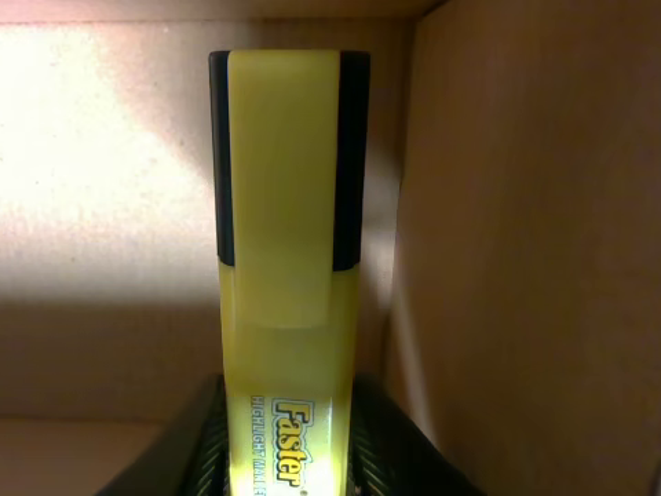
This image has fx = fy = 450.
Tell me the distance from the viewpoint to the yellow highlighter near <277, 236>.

Roughly 7.2cm from the viewpoint.

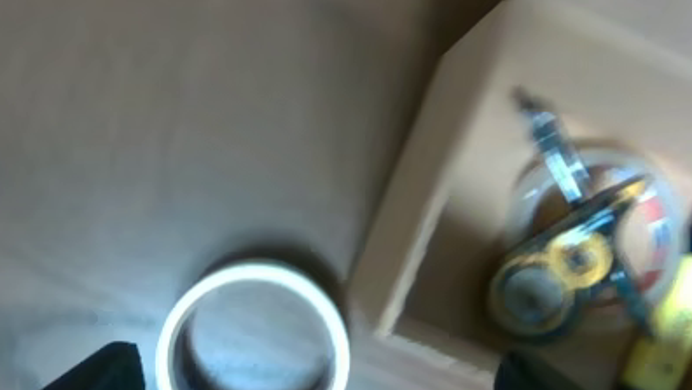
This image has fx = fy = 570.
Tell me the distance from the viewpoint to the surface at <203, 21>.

Roughly 29.0cm from the viewpoint.

